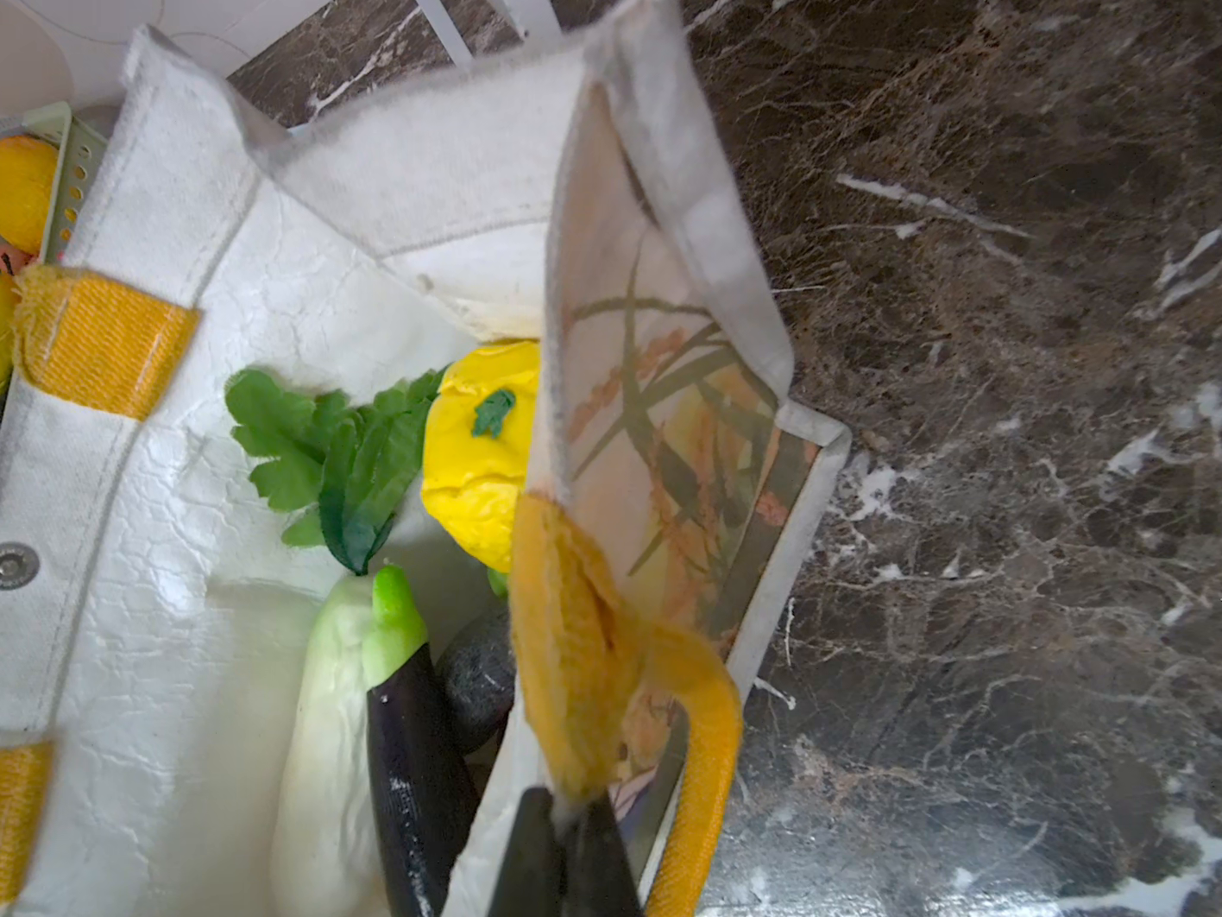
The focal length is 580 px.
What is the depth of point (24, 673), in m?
0.175
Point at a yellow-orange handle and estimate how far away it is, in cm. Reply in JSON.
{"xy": [581, 651], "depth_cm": 8.8}
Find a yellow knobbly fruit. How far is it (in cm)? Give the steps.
Pixel: (478, 459)
Opposite edges: (463, 547), (490, 344)
Apparent size = sqrt((490 - 463)^2 + (547 - 344)^2) = 205 px
True size: about 5.5 cm
Depth = focal length * true size / apparent size = 580 * 5.5 / 205 = 15.6 cm
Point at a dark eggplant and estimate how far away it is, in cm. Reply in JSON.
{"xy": [421, 777], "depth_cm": 20.1}
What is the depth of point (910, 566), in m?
0.248
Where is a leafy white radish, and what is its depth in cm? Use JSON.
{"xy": [330, 752], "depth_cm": 21.9}
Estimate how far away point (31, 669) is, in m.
0.176
